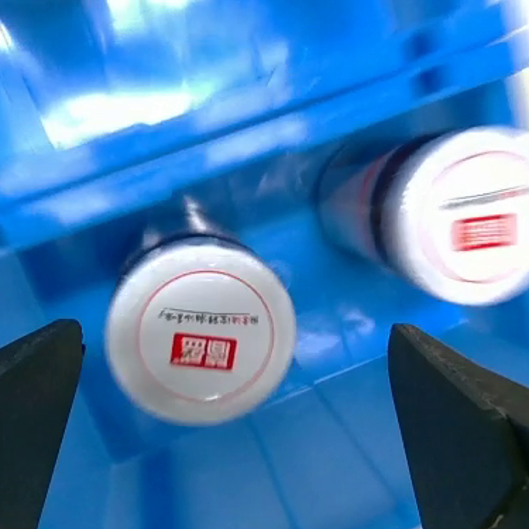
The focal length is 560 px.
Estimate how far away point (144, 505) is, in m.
0.26
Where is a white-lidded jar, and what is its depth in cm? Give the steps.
Position in the image: (457, 210)
Edges: (425, 142), (465, 304)
Size in pixels = √((465 − 425)² + (304 − 142)²) = 167 px
Real size ≈ 6.1 cm
Distance = focal length × real size / size in pixels = 560 × 6.1 / 167 = 20.5 cm
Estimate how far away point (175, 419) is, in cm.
18.7
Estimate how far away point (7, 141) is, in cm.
25.2
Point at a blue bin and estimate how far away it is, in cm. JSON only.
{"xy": [0, 140], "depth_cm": 25.1}
